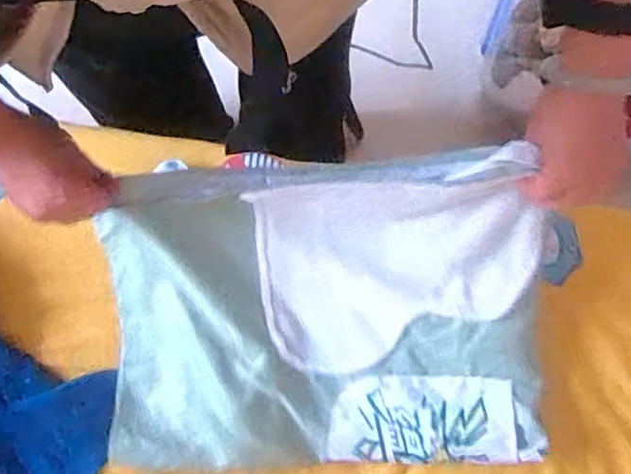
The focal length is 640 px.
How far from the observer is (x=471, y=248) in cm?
57.3

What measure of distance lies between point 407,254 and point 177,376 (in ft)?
0.807

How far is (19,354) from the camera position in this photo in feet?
2.131

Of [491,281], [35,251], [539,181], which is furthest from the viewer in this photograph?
[35,251]

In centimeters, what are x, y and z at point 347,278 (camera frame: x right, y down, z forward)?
(3.0, 3.7, 60.2)

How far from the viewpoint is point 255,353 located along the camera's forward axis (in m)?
0.602

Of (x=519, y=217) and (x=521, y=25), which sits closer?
(x=519, y=217)

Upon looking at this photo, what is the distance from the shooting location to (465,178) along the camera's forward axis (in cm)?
53.2

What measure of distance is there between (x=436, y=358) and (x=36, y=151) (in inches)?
15.37

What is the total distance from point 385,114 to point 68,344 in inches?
26.50

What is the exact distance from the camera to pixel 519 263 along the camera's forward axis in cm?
56.3

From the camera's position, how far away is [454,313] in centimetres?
59.3

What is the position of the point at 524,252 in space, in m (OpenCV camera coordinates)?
(0.182, 0.012, 0.560)

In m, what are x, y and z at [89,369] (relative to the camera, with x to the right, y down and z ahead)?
(-0.229, 0.132, 0.662)

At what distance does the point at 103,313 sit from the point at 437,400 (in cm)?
34.6

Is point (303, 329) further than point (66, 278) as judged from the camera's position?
No

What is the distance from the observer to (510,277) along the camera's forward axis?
1.868 ft

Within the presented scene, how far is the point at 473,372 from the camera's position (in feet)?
1.971

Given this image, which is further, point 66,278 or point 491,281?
point 66,278

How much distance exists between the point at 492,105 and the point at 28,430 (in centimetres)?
78.2

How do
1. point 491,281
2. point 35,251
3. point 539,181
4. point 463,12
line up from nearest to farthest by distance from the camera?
point 539,181, point 491,281, point 35,251, point 463,12

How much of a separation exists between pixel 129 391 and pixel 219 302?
0.418ft

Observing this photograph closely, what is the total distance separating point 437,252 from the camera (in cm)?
58.4
